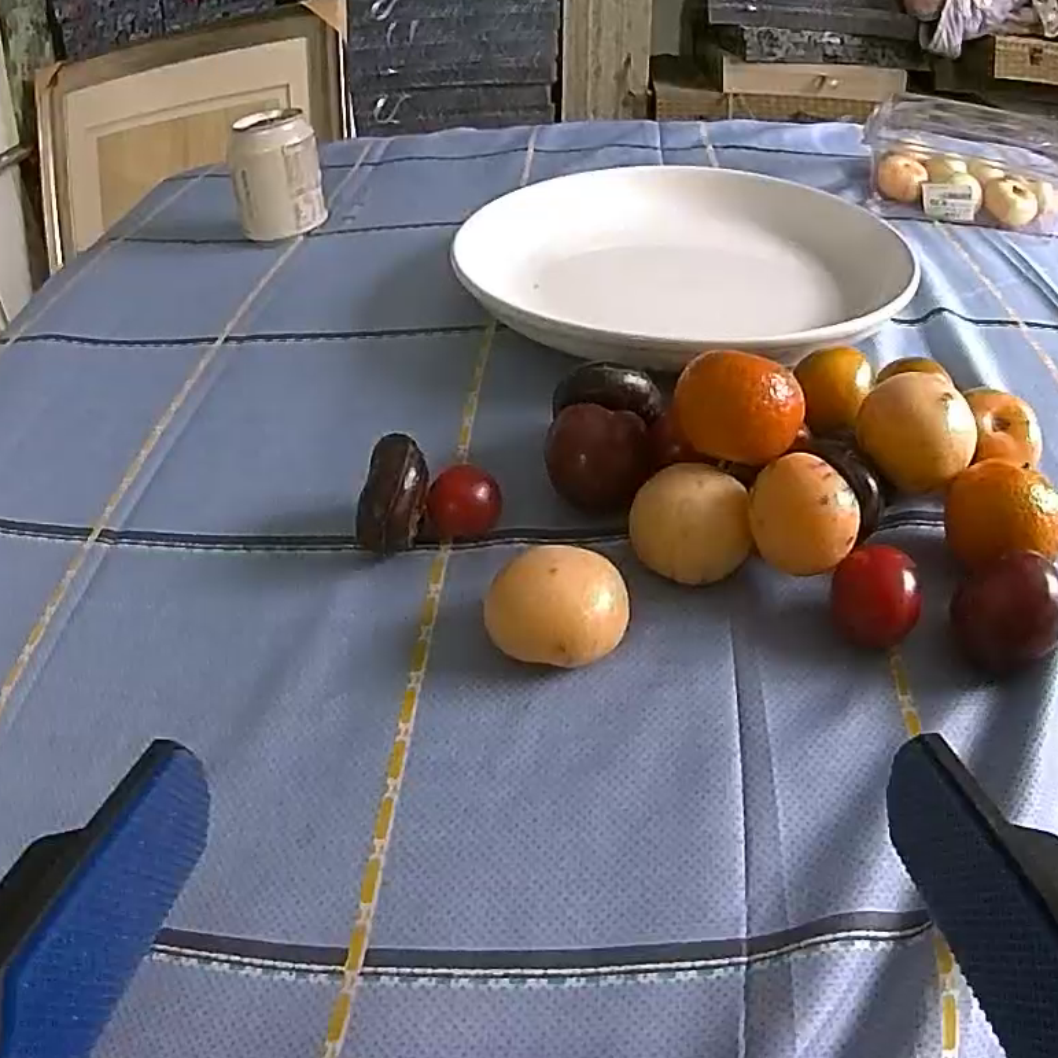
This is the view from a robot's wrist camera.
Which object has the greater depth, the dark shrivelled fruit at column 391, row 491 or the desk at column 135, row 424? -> desk
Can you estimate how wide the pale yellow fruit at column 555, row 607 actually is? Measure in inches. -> 1.8
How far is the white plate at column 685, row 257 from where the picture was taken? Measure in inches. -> 19.1
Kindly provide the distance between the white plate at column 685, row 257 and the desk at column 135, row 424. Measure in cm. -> 32.3
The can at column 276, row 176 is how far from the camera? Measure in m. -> 0.530
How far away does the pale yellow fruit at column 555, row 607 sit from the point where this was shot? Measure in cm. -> 25.2
